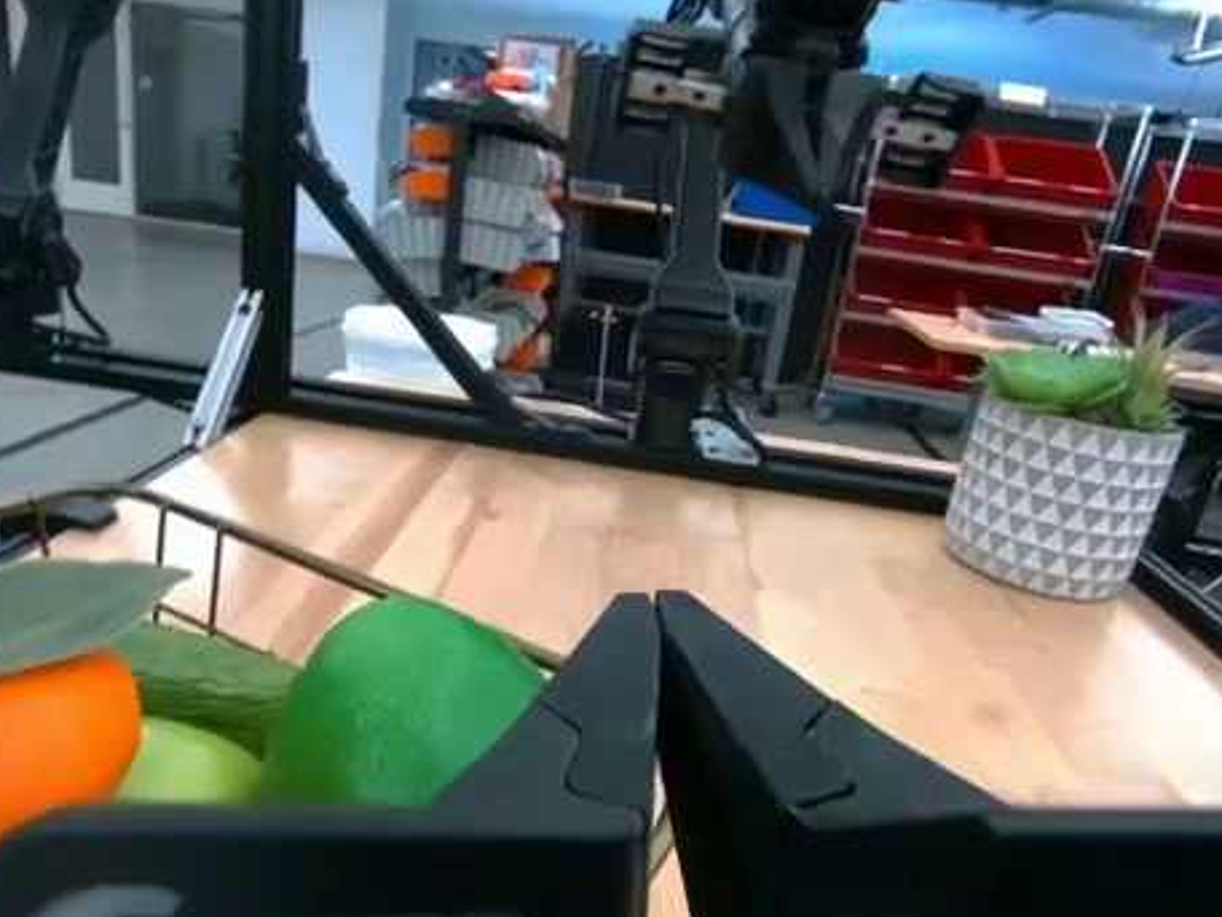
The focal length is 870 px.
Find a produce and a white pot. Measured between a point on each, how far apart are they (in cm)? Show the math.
Produce: pixel (414, 687), depth ≈ 16.9 cm
White pot: pixel (1062, 481), depth ≈ 58.1 cm
Offset in the image plane ≈ 36.7 cm
Depth offset = 58.1 − 16.9 = 41.2 cm
Straight-line distance = √(offset in the image plane² + depth offset²) = √(36.7² + 41.2²) = 55.2 cm
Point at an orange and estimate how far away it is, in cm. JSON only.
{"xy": [14, 752], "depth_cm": 12.1}
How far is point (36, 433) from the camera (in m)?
2.89
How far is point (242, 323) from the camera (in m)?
0.72
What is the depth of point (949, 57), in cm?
472.1
